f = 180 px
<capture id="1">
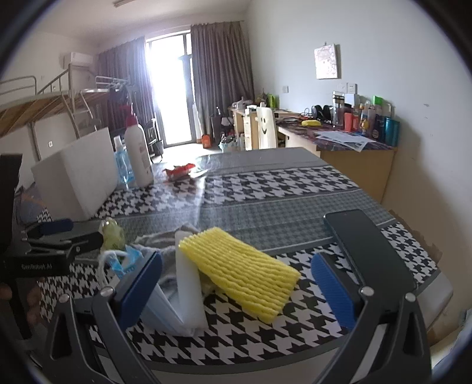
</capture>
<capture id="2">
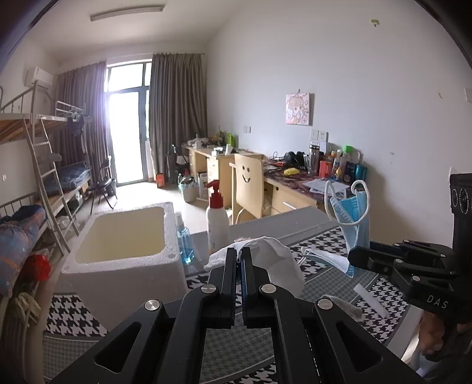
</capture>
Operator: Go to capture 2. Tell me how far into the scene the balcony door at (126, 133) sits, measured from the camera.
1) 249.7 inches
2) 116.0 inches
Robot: 2
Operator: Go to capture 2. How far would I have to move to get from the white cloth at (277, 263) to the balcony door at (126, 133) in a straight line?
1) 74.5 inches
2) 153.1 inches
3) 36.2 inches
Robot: 2
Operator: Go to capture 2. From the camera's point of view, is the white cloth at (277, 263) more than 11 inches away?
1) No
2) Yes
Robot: 1
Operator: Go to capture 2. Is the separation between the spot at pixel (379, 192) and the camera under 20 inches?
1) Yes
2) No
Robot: 2
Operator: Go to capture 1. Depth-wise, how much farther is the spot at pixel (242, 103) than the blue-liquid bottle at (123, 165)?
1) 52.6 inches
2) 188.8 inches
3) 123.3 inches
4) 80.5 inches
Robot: 4
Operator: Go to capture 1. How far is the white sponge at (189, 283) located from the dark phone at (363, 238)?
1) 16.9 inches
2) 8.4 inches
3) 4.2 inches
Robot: 2
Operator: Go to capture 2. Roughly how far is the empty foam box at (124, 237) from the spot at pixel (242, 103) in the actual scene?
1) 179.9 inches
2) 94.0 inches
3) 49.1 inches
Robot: 2
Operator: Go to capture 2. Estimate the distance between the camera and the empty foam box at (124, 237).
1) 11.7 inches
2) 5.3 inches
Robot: 1
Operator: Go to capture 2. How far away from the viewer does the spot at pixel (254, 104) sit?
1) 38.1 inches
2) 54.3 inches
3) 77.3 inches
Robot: 3
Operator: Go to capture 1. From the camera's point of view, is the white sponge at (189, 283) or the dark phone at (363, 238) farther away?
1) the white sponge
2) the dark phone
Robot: 2
